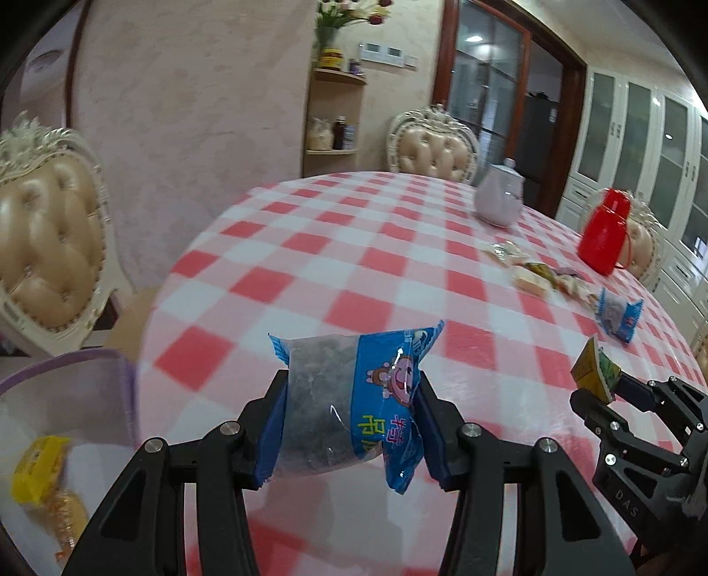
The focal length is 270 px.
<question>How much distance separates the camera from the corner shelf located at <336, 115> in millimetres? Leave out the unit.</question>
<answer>1051</answer>
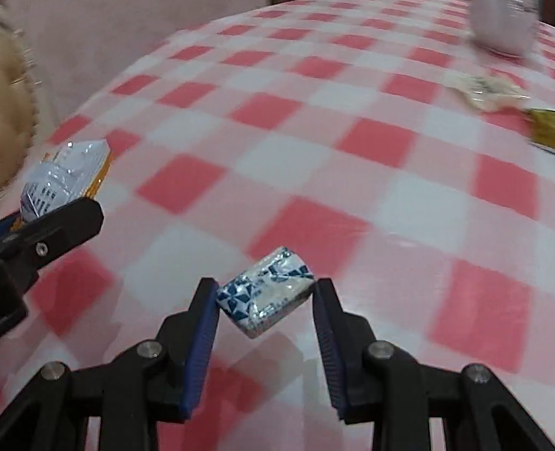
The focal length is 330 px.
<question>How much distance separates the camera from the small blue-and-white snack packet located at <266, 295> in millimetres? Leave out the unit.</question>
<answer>119</answer>
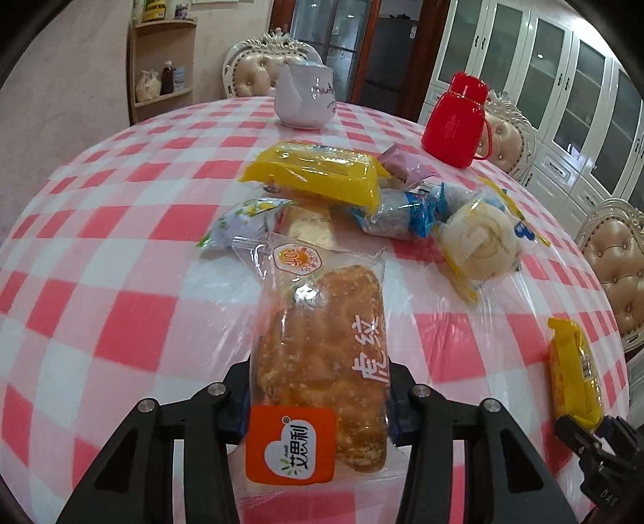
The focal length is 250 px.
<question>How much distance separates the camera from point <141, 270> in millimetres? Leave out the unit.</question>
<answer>156</answer>
